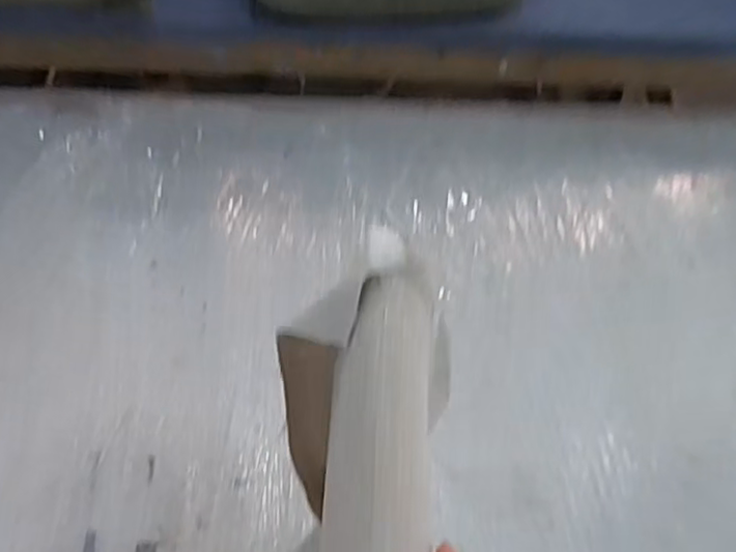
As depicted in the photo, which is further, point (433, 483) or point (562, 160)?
point (562, 160)

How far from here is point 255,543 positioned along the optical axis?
0.770m

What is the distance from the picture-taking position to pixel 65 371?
35.15 inches

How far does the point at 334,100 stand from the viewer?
1330mm

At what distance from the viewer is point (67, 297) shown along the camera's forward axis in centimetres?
97.1

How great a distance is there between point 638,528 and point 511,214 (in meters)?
0.514

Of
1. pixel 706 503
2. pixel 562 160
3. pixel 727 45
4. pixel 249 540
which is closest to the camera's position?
pixel 249 540

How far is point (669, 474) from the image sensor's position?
880mm

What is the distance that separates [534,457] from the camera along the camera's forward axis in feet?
2.893

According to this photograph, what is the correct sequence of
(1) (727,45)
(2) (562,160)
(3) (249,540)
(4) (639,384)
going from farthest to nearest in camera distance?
(1) (727,45) → (2) (562,160) → (4) (639,384) → (3) (249,540)

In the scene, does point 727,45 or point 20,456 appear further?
point 727,45

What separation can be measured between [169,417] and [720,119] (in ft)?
3.550

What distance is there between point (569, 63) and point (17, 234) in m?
0.977

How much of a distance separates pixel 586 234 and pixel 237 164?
0.567 m

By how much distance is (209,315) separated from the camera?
3.250 ft

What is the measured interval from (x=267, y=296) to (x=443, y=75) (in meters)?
0.564

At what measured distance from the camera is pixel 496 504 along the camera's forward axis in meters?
0.838

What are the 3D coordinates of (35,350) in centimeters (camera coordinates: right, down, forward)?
(-45.9, 10.2, 90.5)

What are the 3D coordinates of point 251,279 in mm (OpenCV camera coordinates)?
(-178, 8, 1034)

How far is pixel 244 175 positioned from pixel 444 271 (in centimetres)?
37.4

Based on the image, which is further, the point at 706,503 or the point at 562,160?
the point at 562,160

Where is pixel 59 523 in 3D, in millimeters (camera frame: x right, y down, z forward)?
(-369, 294, 758)

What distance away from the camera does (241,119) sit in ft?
4.118
